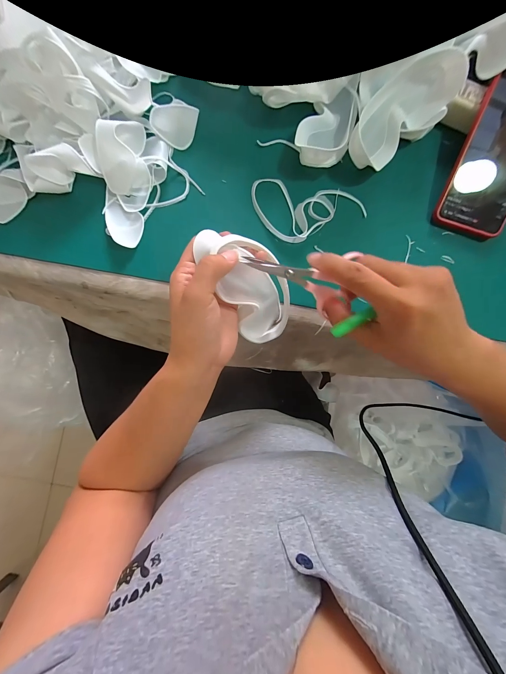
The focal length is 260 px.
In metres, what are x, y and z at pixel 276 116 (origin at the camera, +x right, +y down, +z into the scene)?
(0.029, -0.276, 0.327)

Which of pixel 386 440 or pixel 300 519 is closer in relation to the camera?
pixel 300 519

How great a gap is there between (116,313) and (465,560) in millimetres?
456

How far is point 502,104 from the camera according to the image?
0.286m

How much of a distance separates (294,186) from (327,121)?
86mm

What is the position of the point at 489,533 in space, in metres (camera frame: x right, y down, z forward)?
(0.180, 0.150, 0.199)

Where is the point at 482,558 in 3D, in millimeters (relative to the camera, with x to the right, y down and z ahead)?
(162, 156, 184)

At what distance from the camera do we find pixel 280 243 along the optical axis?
319mm

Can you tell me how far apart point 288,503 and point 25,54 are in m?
0.509

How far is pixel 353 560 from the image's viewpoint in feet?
0.579

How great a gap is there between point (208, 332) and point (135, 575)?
176 millimetres

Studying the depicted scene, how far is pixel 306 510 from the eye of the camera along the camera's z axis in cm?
20.7

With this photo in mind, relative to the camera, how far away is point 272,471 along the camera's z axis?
0.798 ft

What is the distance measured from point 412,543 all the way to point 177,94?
1.724 ft

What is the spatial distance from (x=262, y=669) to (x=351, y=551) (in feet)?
0.285

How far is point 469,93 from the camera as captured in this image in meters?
0.300

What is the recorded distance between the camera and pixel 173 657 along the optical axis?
5.62 inches

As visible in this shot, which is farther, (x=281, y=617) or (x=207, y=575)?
(x=207, y=575)

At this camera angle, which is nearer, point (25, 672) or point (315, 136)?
point (25, 672)

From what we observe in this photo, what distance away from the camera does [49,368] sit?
1.716 feet

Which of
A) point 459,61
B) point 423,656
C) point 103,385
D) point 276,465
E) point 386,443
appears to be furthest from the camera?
point 386,443

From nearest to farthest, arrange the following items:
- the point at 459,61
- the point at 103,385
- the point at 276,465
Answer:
the point at 276,465
the point at 459,61
the point at 103,385

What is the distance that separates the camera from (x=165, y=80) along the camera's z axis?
1.075 feet
